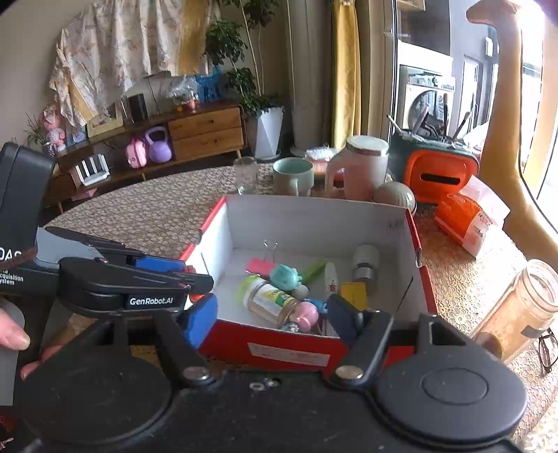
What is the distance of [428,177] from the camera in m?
0.46

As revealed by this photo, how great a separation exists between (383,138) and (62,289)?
6.087ft

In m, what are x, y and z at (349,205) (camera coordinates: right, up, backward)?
(0.103, 0.046, -0.349)

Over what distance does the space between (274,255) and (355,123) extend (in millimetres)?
1483

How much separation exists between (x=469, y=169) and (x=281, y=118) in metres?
1.58

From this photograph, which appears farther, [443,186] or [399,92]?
[399,92]

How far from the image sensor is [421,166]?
447 millimetres

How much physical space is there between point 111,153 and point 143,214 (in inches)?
62.25

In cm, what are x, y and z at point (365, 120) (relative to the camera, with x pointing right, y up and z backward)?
(60.9, 79.1, -154.6)

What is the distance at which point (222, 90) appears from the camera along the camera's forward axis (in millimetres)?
1708

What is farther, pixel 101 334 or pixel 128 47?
pixel 128 47

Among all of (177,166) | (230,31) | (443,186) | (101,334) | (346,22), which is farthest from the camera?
(177,166)

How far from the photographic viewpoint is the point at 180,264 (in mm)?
235

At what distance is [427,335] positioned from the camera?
0.225 feet

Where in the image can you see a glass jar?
(523, 307)

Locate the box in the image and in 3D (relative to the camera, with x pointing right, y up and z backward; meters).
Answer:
[314, 223], at (0.058, 0.021, -0.378)

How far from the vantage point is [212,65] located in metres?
1.52

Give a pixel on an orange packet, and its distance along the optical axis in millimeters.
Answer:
(467, 223), 375 millimeters

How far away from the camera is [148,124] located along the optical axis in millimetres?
1504

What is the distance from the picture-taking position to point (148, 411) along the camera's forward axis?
40 mm
